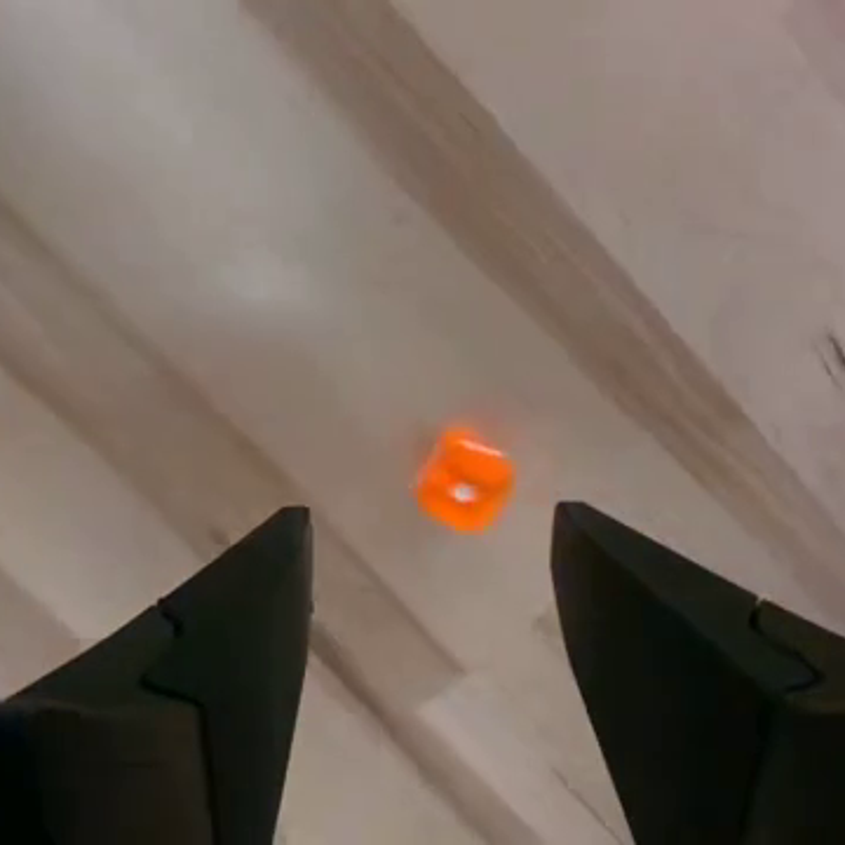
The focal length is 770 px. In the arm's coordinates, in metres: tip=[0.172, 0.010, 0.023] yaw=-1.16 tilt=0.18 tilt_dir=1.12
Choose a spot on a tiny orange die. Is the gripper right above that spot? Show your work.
Tiny orange die: pixel (461, 480)
Going straight down, the gripper lands at: (457, 474)
Offset right in the picture ~ 0.001 m
Offset up in the picture ~ -0.001 m
Picture right, in the arm's axes = (cos(yaw), sin(yaw)) = (cos(-1.16), sin(-1.16)) = (0.399, -0.917)
Picture up, in the arm's axes = (-sin(yaw), cos(yaw)) = (0.917, 0.399)
Move = offset right * picture right + offset up * picture up = 0.001 * (0.399, -0.917) + (-0.001) * (0.917, 0.399) = (-0.001, -0.001) m
Goal = tip + move = (0.172, 0.010) + (-0.001, -0.001) = (0.171, 0.009) m
Distance to move = sqrt((-0.001)**2 + (-0.001)**2) = 0.001 m
Lined up (within 0.02 m)? 0.001 < 0.02, so yes
